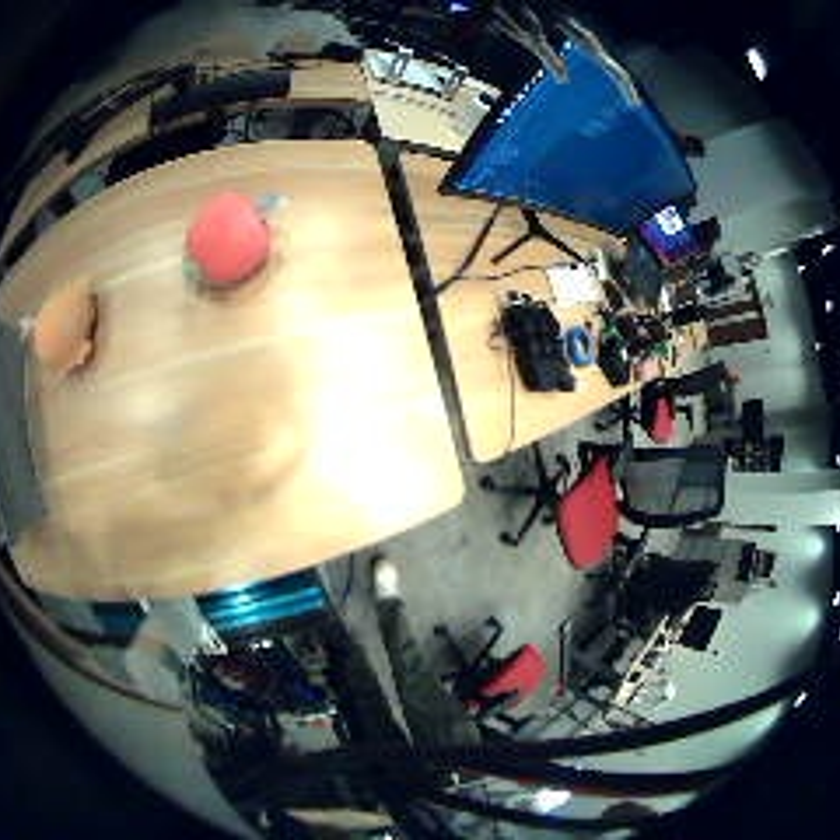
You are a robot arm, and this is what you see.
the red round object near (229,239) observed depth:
244 millimeters.
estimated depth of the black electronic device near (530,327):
526 millimeters.
